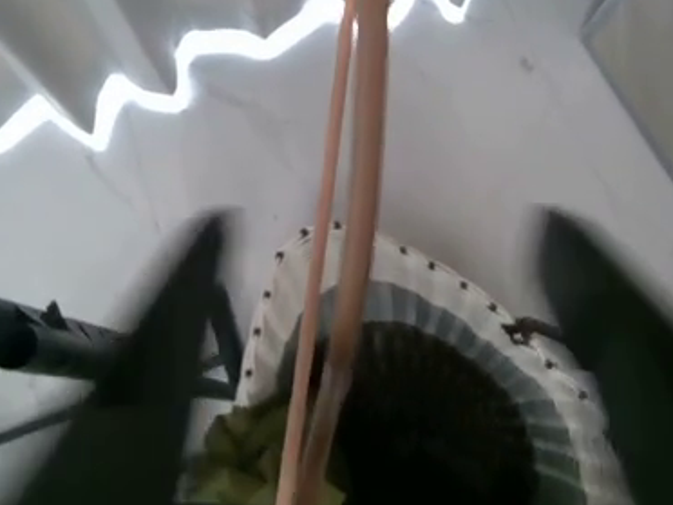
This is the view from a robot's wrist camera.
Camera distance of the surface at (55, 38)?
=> about 92.4 centimetres
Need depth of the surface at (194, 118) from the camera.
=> about 112.5 centimetres
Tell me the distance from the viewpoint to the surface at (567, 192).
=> about 108.7 centimetres
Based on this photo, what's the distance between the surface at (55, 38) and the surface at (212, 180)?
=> about 34.8 centimetres
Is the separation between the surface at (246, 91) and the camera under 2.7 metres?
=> yes
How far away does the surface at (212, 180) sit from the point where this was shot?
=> about 109.6 centimetres
